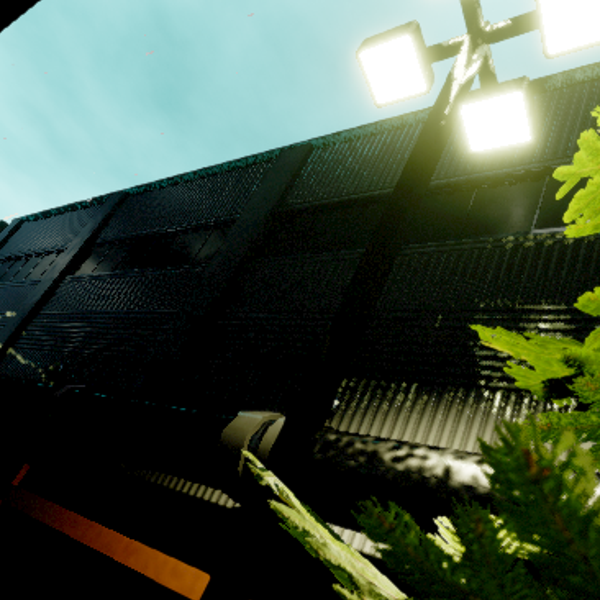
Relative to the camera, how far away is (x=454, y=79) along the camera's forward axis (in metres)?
5.26

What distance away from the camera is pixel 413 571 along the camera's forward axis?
1.36 feet

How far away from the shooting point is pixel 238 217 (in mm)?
13759

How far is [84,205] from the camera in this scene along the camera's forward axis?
20.6 m

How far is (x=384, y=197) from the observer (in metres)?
11.3

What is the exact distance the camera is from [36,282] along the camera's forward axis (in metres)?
17.7

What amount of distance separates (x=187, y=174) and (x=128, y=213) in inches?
103

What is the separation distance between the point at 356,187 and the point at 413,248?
9.47 ft

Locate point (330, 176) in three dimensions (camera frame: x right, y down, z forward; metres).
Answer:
(0.63, -2.84, 12.94)

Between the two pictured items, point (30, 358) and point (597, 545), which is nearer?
point (597, 545)

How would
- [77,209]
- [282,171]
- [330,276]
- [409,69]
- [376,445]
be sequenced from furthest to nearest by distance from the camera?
[77,209] > [282,171] > [330,276] > [409,69] > [376,445]

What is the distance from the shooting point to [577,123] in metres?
10.0

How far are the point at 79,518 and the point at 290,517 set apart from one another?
6.29 metres

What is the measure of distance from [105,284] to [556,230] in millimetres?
11449

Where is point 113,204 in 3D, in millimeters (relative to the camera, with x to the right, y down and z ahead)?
(-6663, -3319, 18543)

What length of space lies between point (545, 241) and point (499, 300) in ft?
4.06

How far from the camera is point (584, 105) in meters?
10.3

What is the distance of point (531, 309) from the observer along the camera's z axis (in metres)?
7.65

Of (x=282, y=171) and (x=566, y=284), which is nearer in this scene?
(x=566, y=284)

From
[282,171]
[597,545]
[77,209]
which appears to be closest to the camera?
[597,545]

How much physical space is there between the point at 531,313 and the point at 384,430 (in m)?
2.58

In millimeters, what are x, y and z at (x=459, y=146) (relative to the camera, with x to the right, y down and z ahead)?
(3102, -2967, 11251)
